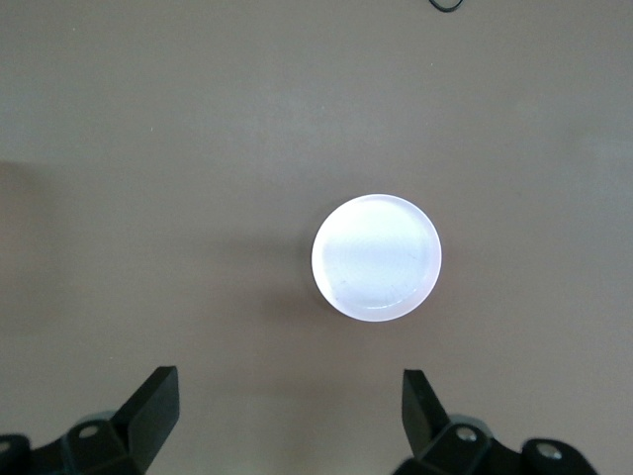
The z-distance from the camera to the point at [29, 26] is 515 mm.
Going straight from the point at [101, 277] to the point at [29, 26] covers 356 mm.
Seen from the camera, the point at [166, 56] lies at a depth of 523 mm.
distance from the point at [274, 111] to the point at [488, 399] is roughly 548 mm
